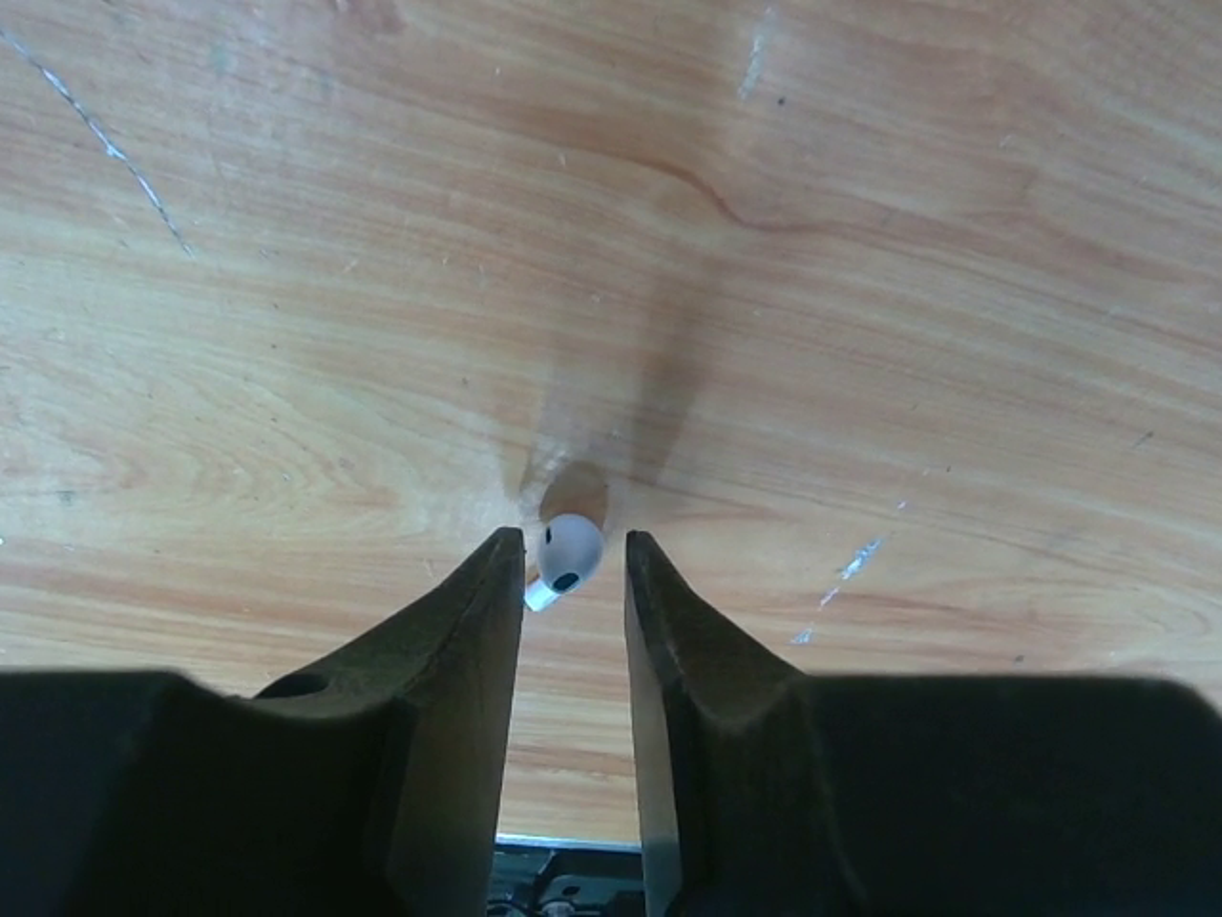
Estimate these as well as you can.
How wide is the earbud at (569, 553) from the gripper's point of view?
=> Somewhere near 1.1 centimeters.
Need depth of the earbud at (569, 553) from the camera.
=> Approximately 14.8 centimeters.
